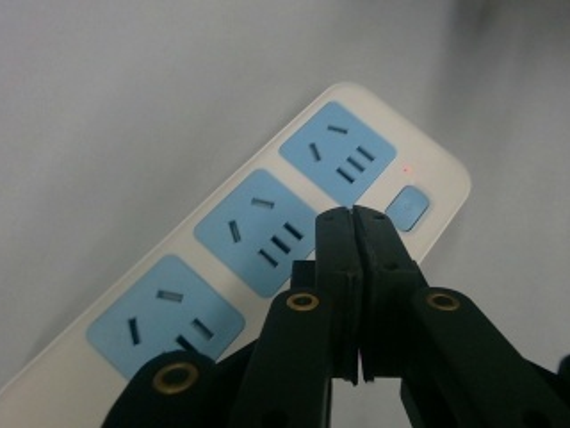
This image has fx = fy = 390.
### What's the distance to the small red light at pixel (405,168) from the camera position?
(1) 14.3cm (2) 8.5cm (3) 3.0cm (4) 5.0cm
(1) 14.3cm

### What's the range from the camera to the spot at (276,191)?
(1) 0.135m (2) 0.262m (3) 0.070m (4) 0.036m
(1) 0.135m

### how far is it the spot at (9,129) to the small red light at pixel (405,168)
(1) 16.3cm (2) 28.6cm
(1) 16.3cm

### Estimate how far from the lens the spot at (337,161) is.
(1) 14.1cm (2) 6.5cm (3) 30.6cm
(1) 14.1cm

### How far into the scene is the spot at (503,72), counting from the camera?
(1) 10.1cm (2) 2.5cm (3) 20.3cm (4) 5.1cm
(3) 20.3cm

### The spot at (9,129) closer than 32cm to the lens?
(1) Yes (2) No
(1) Yes

